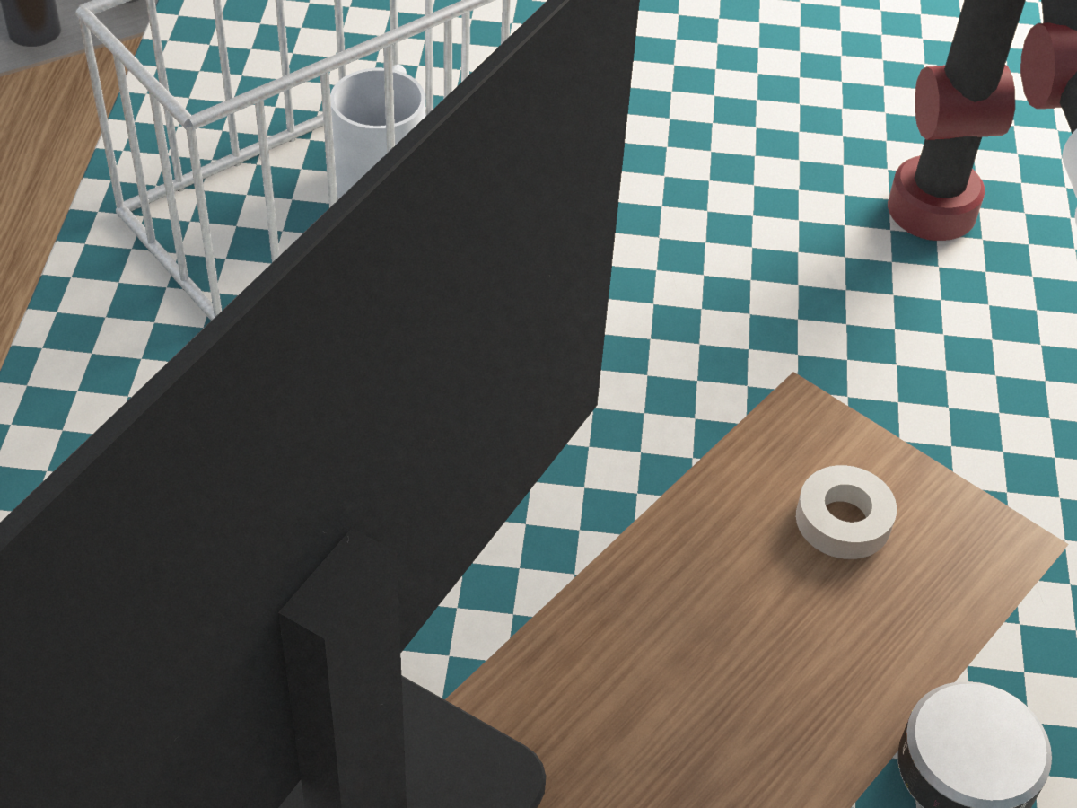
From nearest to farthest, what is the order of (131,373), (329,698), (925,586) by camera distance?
(329,698)
(925,586)
(131,373)

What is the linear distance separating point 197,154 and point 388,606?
0.439 m

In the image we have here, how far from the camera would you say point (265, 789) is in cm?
81.7

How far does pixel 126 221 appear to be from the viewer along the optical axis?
1.282 m

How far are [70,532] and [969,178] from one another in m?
0.927

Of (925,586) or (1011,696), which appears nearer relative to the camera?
(1011,696)

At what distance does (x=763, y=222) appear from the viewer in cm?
132.3

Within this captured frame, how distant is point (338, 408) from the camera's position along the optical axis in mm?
704

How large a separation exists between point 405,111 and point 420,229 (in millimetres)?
631

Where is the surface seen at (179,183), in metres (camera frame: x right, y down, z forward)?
(-0.281, -0.172, 1.311)

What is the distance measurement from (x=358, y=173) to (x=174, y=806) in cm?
64.8

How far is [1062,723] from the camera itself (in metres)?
1.038

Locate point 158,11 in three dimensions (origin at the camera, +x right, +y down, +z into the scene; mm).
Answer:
(-332, -343, 1467)

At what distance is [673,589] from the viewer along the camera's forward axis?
109.1 centimetres

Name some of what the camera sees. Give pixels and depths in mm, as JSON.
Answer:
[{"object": "can", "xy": [973, 750], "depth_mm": 983}]

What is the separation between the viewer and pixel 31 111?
8.696 feet

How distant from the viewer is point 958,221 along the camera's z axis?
1299 millimetres

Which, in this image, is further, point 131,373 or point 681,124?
point 681,124
